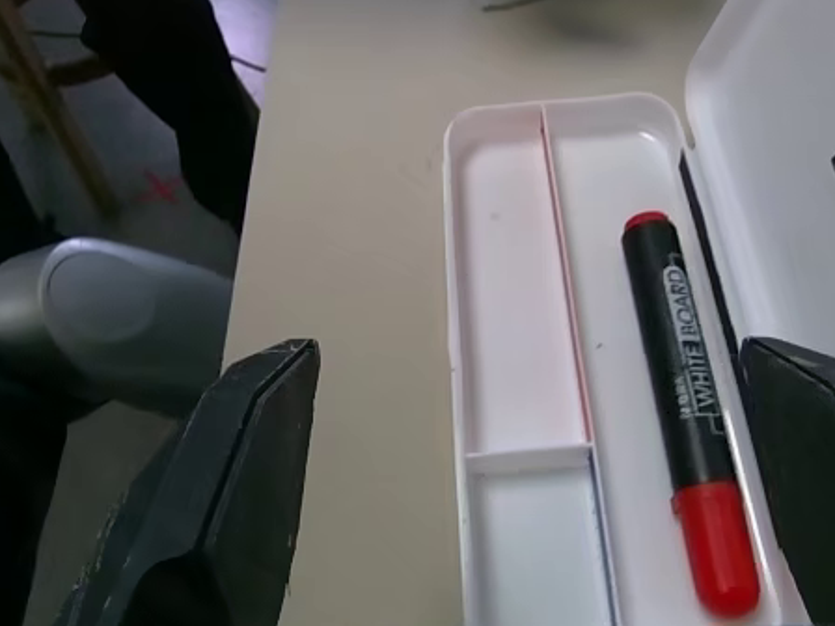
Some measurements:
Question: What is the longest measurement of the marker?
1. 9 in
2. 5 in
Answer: 2. 5 in

